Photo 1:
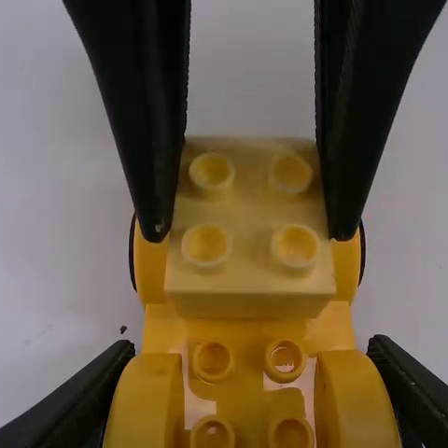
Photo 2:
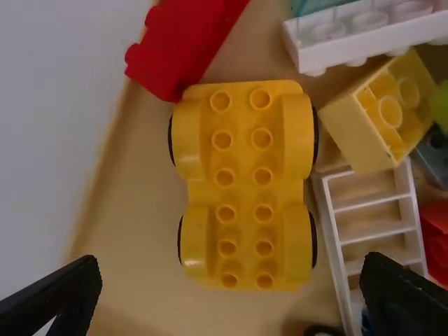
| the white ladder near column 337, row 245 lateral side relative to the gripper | Right. |
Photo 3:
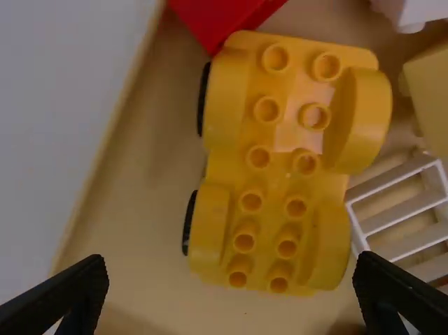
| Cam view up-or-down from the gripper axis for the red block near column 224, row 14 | Up. |
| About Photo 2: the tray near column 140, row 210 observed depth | 6 inches. |
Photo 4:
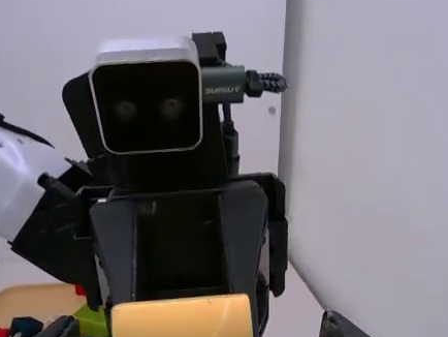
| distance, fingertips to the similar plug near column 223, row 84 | 4 inches. |
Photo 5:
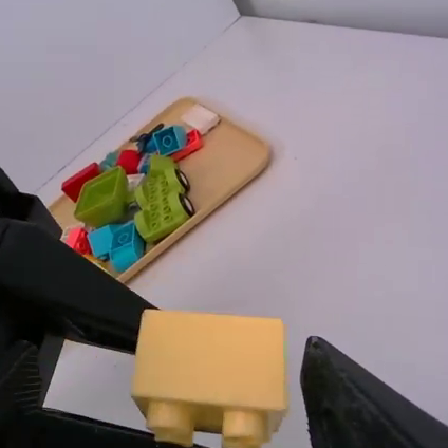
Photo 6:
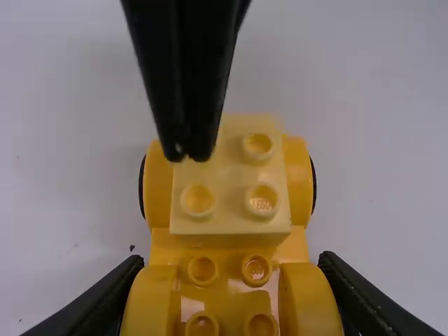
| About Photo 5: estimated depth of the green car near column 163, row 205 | 18 inches. |
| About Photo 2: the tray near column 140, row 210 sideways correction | Left by 2 inches. |
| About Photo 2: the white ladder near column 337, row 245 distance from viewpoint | 5 inches. |
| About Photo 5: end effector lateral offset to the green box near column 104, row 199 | Left by 3 inches. |
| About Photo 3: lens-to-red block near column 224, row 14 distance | 3 inches. |
